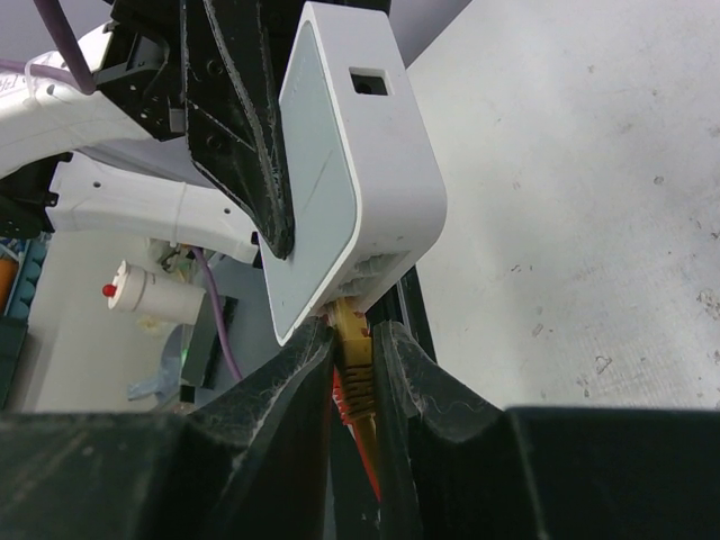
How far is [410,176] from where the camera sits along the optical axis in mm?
111

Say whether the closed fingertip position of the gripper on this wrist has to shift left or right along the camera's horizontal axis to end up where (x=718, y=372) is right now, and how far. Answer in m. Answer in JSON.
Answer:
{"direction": "right", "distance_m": 0.224}

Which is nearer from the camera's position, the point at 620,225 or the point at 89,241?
the point at 620,225

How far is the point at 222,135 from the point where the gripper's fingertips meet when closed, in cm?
9.8

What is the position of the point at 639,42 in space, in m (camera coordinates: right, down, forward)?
(0.237, -0.193, 0.407)

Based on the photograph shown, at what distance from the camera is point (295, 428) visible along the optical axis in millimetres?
69

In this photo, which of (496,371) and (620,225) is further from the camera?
(496,371)

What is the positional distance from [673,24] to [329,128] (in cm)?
40.8

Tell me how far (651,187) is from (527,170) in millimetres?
119

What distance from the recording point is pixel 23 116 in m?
0.337

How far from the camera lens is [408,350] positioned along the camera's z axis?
0.113 meters

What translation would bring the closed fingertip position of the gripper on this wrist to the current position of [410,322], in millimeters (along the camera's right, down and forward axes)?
(55, 37, 370)

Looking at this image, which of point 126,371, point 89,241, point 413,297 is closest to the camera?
point 413,297

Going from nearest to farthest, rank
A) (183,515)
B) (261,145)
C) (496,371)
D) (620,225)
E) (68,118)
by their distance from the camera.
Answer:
(183,515)
(261,145)
(68,118)
(620,225)
(496,371)

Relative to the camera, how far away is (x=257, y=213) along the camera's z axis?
176 millimetres

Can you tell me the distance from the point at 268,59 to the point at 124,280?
805 mm

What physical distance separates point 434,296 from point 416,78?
318 millimetres

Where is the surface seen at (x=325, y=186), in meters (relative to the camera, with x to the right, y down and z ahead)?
(-0.009, -0.022, 0.126)

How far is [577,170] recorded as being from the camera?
41.7cm

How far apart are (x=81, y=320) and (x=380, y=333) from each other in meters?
2.612

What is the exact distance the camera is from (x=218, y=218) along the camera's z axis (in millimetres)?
495

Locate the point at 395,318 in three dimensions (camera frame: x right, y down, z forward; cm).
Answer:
(3.9, 5.4, 53.7)

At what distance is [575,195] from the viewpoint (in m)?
0.411

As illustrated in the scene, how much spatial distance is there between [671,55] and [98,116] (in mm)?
431

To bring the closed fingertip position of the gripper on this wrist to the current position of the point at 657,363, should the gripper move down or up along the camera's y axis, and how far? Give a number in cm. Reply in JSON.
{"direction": "down", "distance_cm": 4.5}

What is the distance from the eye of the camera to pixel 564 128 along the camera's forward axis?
440mm
